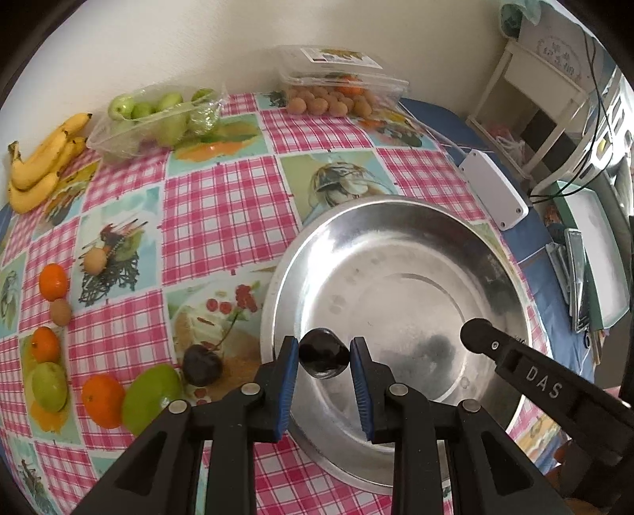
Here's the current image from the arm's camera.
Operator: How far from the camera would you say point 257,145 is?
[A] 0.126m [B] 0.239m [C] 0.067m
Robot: [B] 0.239m
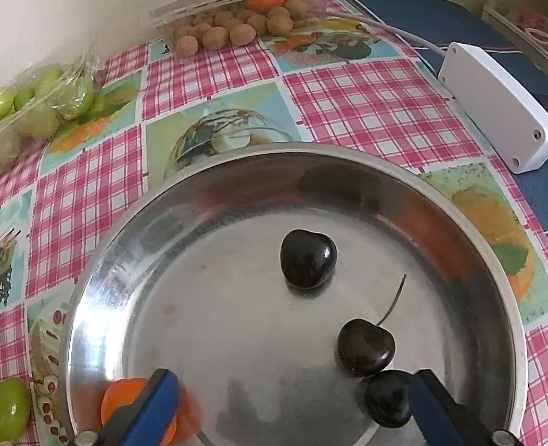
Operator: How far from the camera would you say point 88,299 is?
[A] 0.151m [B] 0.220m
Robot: [A] 0.151m
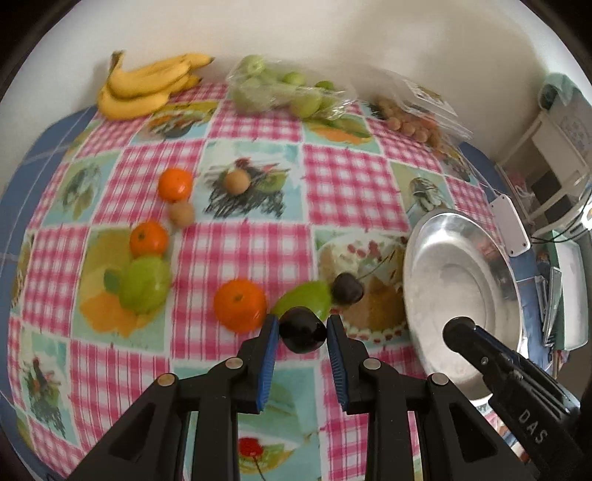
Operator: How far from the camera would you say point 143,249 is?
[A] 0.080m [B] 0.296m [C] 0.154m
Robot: [C] 0.154m
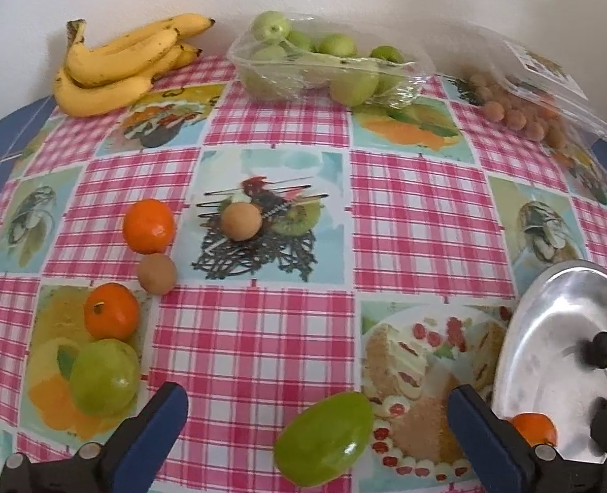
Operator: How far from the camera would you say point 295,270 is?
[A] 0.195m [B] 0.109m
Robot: [A] 0.195m
